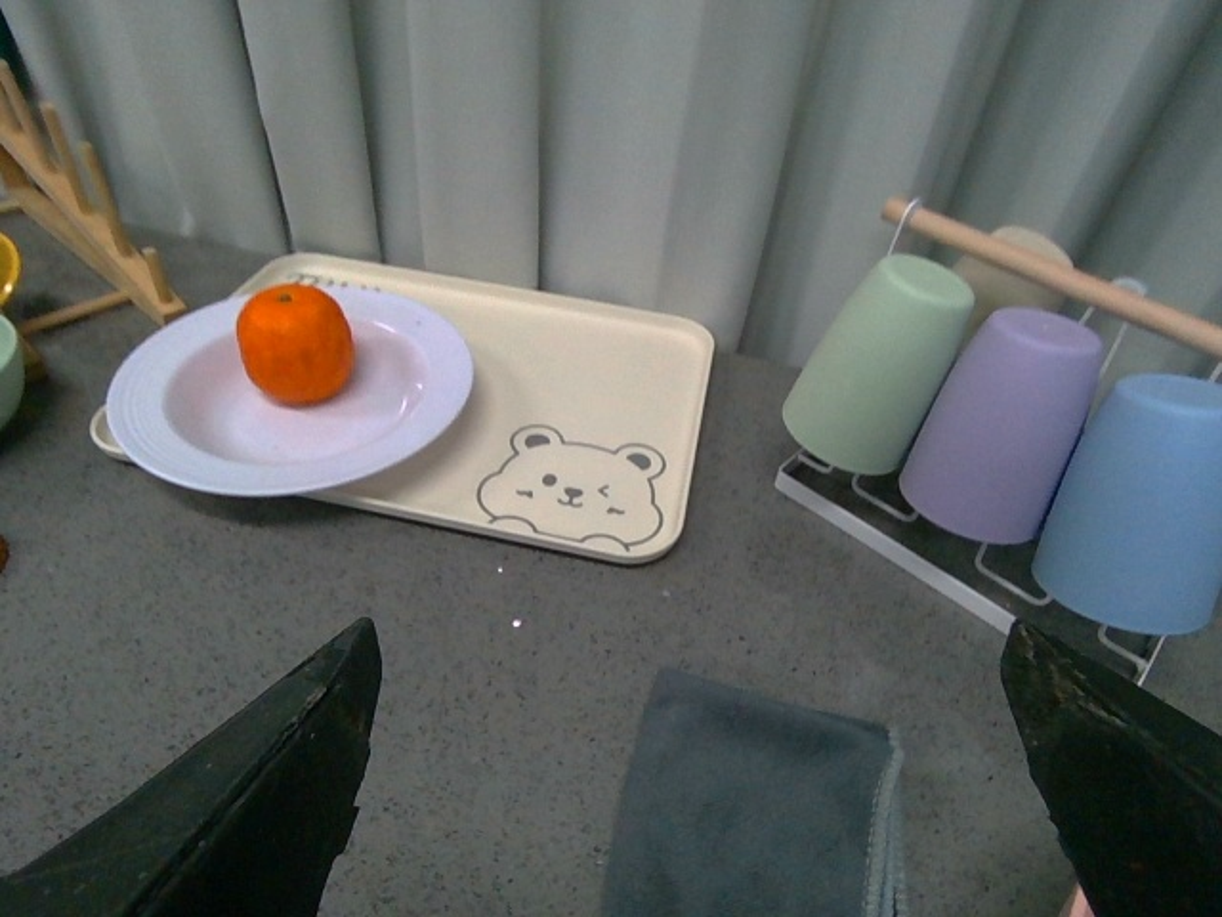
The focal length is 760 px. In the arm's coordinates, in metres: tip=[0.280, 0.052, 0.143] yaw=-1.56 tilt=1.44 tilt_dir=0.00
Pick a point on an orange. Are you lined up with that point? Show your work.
Orange: at (296, 342)
Where the gripper would land, going straight down: below the picture
Offset right in the picture: about -0.197 m
Offset up in the picture: about 0.361 m
Picture right, in the arm's axes = (cos(yaw), sin(yaw)) = (cos(-1.56), sin(-1.56)) = (0.011, -1.000)
Picture up, in the arm's axes = (-sin(yaw), cos(yaw)) = (1.000, 0.011)
Move = offset right * picture right + offset up * picture up = -0.197 * (0.011, -1.000) + 0.361 * (1.000, 0.011) = (0.359, 0.201) m
Goal = tip + move = (0.280, 0.052) + (0.359, 0.201) = (0.639, 0.253) m
Length of the move = sqrt(0.359^2 + 0.201^2) = 0.411 m
Lined up (within 0.02 m)? 0.411 >= 0.02, so no
